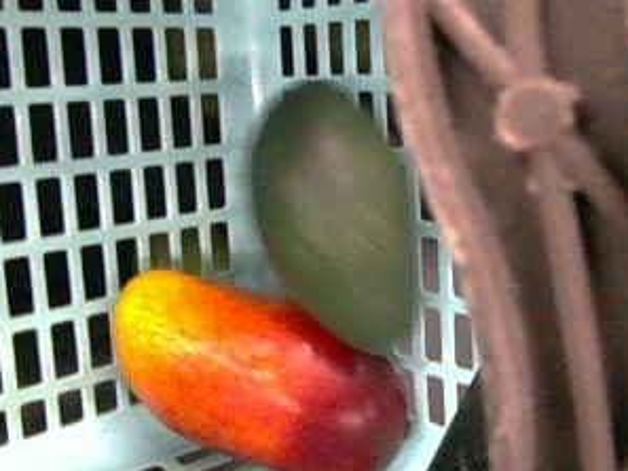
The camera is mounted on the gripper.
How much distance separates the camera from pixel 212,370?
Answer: The range from the camera to pixel 212,370 is 30.5 cm.
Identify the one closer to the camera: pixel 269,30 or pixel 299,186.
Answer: The nearer to the camera, of pixel 269,30 and pixel 299,186, is pixel 299,186.
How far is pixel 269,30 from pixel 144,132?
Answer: Pixel 269,30 and pixel 144,132 sit about 6.2 cm from each other.
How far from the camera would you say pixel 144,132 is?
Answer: Pixel 144,132 lies at roughly 33.9 cm from the camera.
